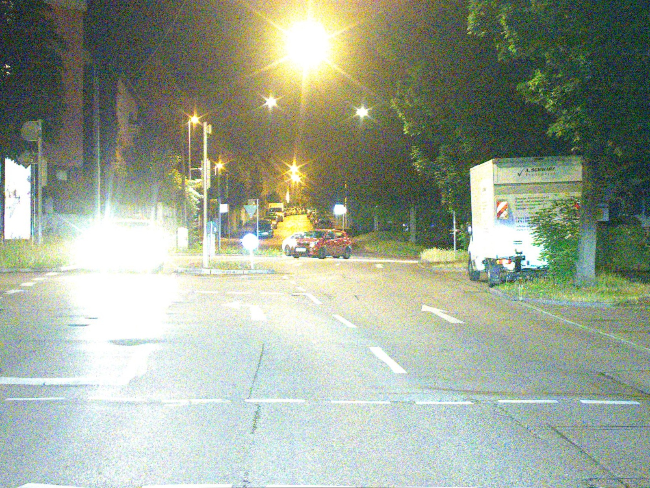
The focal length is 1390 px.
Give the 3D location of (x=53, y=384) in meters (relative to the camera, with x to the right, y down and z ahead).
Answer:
(-2.55, 1.31, 13.09)

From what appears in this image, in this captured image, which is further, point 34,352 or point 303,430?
point 34,352

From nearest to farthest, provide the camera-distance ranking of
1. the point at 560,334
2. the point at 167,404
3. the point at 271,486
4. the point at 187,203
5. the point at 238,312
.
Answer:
1. the point at 271,486
2. the point at 167,404
3. the point at 560,334
4. the point at 238,312
5. the point at 187,203

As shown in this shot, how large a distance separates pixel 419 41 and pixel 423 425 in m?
35.4

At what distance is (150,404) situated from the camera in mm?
11678

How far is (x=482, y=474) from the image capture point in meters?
8.61

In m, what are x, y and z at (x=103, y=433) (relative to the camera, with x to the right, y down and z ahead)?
(-1.61, 1.37, 10.09)

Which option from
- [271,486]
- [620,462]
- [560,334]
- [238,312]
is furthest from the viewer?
[238,312]

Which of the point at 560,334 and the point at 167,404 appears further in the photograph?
the point at 560,334

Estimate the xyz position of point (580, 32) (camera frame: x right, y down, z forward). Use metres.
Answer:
(4.98, -4.09, 27.20)

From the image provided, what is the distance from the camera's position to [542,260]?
32.2 m

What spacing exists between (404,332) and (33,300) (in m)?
8.52

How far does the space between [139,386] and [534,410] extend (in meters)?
3.74

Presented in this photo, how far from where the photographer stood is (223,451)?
932cm

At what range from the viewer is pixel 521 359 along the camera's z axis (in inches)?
634

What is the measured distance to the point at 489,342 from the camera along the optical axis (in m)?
18.4

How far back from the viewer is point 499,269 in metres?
34.2

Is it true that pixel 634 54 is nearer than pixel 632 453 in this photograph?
No

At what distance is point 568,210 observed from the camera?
1259 inches

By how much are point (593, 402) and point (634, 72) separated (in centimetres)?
1582

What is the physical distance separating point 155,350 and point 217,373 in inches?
95.9

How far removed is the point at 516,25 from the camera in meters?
27.7

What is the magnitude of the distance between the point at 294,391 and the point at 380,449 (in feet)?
10.6
